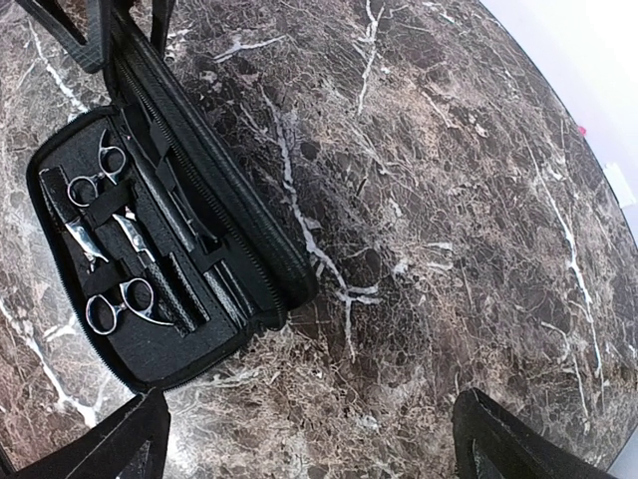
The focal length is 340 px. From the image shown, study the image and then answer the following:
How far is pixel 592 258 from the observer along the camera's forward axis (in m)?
0.291

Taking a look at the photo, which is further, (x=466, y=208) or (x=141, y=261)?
(x=466, y=208)

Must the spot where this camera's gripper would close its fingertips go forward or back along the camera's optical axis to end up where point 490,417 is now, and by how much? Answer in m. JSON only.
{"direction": "back", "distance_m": 0.021}

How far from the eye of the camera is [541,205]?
28.9 cm

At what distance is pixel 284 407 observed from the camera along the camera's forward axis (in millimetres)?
222

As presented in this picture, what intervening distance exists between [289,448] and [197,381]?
82mm

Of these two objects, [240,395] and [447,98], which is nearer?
[240,395]

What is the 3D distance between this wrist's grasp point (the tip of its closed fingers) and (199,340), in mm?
144

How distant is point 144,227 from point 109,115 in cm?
10.1

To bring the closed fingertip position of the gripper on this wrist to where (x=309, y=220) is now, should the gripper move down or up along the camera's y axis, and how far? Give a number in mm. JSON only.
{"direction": "up", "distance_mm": 67}

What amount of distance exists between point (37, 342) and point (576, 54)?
63.8cm

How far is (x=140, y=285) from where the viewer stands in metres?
0.213

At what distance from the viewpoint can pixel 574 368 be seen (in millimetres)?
262

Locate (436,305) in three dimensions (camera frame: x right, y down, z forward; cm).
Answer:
(9.9, 5.1, 25.3)

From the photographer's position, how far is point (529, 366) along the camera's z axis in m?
0.255

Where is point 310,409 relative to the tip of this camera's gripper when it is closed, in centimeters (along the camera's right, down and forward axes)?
(0.0, 6.9, 13.1)

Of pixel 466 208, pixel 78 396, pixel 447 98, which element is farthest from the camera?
pixel 447 98

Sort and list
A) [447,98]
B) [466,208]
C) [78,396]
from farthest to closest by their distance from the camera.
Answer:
[447,98], [466,208], [78,396]

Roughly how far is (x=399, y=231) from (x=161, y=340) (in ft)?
0.631

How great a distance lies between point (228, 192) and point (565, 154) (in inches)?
15.02

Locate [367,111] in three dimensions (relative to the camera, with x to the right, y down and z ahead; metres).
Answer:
(0.049, -0.111, 0.277)

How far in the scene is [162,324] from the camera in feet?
0.697

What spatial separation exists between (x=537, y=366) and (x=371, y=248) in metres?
0.201

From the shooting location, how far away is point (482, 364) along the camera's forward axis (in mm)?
249

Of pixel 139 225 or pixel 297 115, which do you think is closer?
pixel 139 225

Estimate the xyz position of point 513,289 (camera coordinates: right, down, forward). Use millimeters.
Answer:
(182, 44, 266)

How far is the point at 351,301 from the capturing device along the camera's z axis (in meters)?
0.244
